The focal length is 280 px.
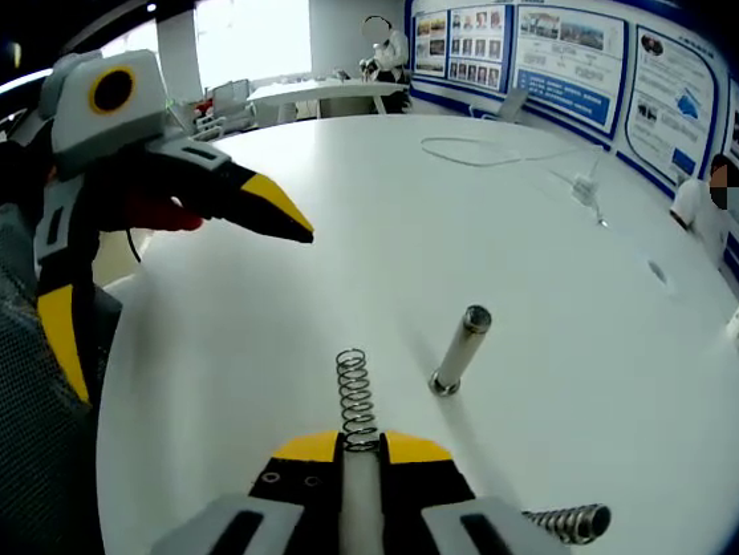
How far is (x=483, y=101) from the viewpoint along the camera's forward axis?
8.088 ft

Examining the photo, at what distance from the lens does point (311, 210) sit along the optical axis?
10.62 inches

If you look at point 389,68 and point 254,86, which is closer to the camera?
point 389,68

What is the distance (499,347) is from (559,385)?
0.048m

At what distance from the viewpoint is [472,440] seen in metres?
0.115

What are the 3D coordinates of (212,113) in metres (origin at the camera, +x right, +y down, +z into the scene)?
(-1.687, -1.852, 2.336)

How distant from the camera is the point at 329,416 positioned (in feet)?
0.412

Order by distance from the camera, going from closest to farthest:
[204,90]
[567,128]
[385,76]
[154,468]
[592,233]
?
[154,468] → [592,233] → [567,128] → [385,76] → [204,90]

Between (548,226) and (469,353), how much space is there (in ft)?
0.797

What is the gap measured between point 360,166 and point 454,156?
16.5cm

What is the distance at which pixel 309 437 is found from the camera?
0.100 meters

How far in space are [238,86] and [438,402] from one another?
343.9 cm

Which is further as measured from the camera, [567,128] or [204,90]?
[204,90]

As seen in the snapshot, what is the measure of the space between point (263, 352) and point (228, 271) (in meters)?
0.088

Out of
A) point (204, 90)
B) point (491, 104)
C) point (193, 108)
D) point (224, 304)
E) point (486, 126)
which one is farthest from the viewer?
point (204, 90)

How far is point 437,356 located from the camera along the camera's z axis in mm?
152

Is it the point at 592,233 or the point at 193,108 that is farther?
the point at 193,108

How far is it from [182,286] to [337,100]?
3.095 m

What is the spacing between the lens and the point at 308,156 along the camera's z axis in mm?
396

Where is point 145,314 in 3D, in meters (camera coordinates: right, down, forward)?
(-0.180, 0.025, 0.170)

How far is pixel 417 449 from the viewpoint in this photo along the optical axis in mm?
79

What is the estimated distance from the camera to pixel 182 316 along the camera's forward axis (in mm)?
170

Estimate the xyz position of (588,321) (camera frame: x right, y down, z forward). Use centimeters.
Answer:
(17.3, 3.0, 16.8)
